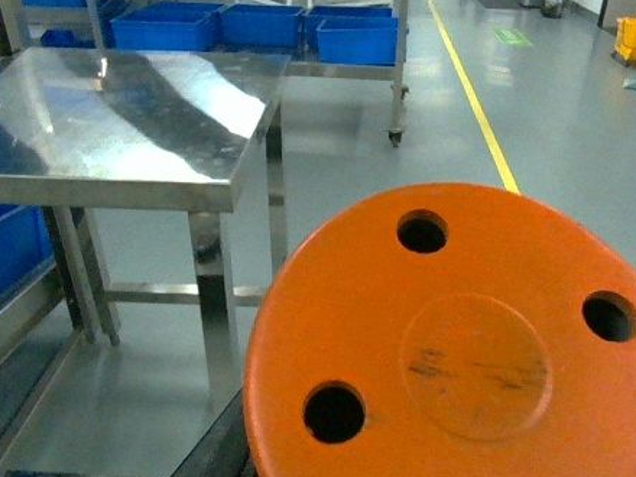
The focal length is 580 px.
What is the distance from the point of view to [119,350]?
62.92 inches

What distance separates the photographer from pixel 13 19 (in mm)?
1163

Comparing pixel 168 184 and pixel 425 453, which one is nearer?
pixel 425 453

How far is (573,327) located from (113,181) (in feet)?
2.20

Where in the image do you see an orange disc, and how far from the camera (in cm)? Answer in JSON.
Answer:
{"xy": [477, 380], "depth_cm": 7.2}

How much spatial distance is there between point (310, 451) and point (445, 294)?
2.6 cm

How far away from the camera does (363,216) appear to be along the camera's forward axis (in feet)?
0.24

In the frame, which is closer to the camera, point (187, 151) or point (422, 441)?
point (422, 441)

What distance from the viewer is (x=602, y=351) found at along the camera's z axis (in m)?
0.07

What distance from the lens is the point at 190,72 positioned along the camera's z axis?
1086 mm

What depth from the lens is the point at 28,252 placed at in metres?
1.47

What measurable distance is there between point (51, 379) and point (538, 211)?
1.52 metres

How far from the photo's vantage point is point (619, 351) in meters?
0.07

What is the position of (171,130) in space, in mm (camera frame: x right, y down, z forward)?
(-204, -150, 822)

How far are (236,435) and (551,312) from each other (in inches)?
1.73

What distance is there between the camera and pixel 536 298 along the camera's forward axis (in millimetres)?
73

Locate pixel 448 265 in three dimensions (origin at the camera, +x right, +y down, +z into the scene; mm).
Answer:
(17, 3, 73)

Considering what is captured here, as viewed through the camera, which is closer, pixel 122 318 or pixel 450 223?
pixel 450 223
